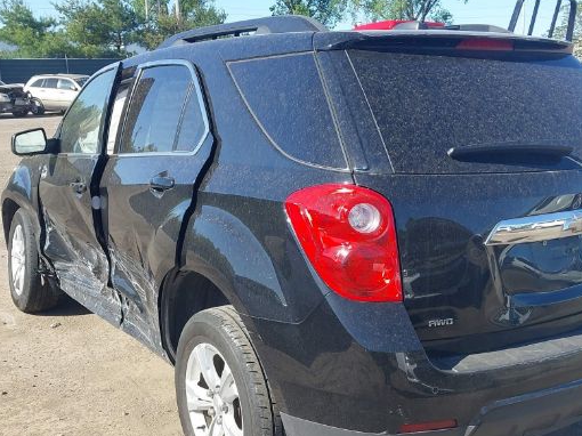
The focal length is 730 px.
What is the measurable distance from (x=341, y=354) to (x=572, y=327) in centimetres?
96

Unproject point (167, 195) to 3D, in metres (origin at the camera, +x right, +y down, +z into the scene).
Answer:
(-0.53, -0.09, 3.18)

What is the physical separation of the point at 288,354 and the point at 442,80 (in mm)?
1165

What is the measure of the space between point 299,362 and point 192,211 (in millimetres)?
859

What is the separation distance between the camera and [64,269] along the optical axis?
4.67 m

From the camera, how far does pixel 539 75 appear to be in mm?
3038

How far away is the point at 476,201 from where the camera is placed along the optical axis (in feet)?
8.08

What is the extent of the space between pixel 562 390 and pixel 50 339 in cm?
349

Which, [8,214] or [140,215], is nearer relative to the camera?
[140,215]

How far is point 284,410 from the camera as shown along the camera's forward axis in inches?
99.7

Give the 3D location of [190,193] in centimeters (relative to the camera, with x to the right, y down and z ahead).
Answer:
(-41, -10, 302)

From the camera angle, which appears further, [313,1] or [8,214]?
[313,1]

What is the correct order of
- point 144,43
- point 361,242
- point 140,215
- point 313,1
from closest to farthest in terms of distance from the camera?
1. point 361,242
2. point 140,215
3. point 144,43
4. point 313,1

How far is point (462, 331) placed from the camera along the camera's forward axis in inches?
96.4

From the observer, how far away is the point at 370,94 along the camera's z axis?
2605mm

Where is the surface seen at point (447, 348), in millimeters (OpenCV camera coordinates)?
(526, 438, 2430)

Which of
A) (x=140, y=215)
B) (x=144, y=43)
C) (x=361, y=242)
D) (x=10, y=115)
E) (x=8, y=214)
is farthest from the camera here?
(x=144, y=43)

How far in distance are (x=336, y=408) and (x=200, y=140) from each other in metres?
1.30

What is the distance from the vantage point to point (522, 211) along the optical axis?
2512 millimetres

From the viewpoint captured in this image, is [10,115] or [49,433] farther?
[10,115]

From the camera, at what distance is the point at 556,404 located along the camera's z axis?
8.22ft

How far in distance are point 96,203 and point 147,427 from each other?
1210 millimetres

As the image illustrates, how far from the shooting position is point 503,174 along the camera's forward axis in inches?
101
